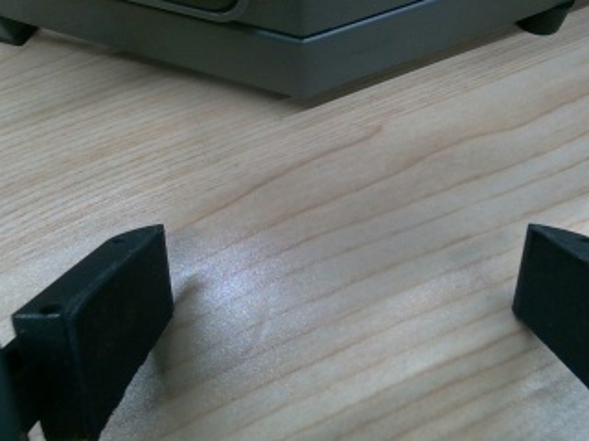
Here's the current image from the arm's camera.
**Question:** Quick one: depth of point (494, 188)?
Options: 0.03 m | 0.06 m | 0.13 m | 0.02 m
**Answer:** 0.13 m

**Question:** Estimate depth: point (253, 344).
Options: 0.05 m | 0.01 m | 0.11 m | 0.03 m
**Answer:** 0.11 m

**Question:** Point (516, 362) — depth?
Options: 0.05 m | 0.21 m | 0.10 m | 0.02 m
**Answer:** 0.10 m

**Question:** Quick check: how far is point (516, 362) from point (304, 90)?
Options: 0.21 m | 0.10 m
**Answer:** 0.10 m

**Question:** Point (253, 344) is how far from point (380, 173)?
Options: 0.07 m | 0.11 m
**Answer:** 0.07 m

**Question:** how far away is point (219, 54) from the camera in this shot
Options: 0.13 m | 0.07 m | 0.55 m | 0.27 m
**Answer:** 0.13 m

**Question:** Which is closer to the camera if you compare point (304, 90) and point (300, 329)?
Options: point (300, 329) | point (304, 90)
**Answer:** point (300, 329)

